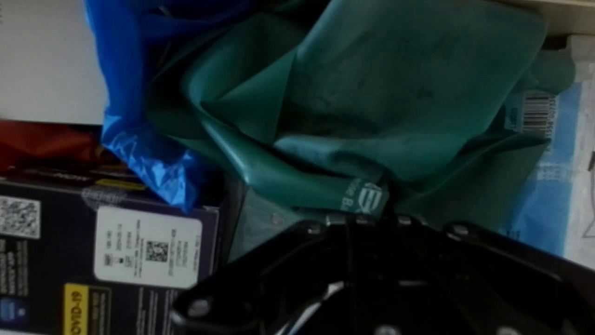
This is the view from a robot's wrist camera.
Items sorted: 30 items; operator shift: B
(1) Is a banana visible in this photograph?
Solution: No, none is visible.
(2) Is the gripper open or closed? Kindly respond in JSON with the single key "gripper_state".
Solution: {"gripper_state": "closed"}
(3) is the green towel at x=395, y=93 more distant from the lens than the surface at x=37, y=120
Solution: no
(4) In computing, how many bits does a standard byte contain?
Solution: Eight bits
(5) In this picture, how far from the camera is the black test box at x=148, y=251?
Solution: 164 mm, roughly.
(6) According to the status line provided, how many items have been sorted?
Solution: The status line indicates that 30 items have been sorted.
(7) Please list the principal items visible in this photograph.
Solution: Green sheet-like material, blue plastic, dark labelled box, blue-and-white package, red item, black gripper
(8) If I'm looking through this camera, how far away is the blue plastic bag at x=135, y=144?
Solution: It's roughly 163 mm from the lens.
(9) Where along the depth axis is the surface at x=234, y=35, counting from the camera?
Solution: Somewhere near 153 mm.
